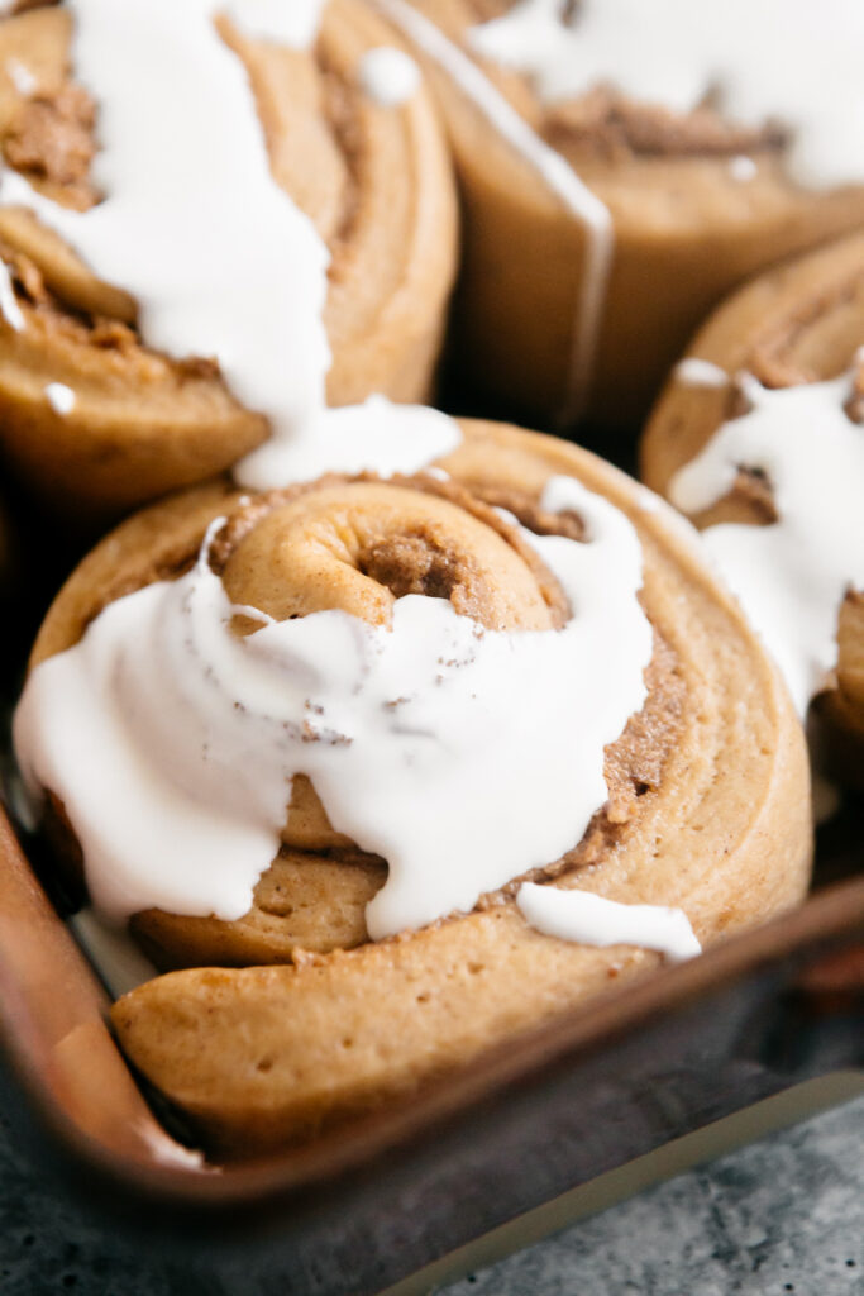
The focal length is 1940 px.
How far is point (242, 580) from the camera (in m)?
0.230
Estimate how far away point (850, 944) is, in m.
0.190
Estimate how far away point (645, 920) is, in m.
0.211
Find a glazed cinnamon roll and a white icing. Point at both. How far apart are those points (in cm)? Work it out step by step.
Glazed cinnamon roll: pixel (404, 766), depth ≈ 21.6 cm
White icing: pixel (340, 727), depth ≈ 21.6 cm
Gap in the image plane ≈ 0.8 cm
Depth gap = 21.6 - 21.6 = 0.0 cm
Distance = √(gap in the image plane² + depth gap²) = √(0.8² + 0.0²) = 0.8 cm
